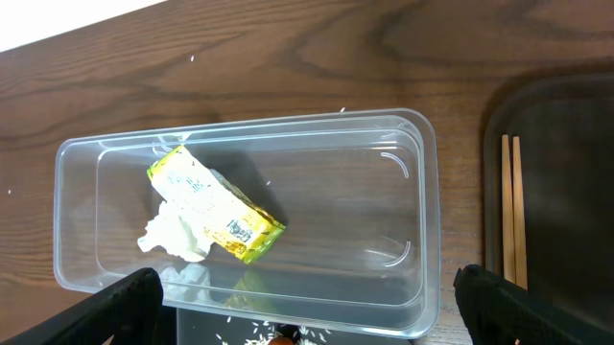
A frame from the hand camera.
<question>lateral offset of the stick at (506,169) from the gripper fingers?
[1] 15 cm to the left [2] 15 cm to the right</question>
<answer>2</answer>
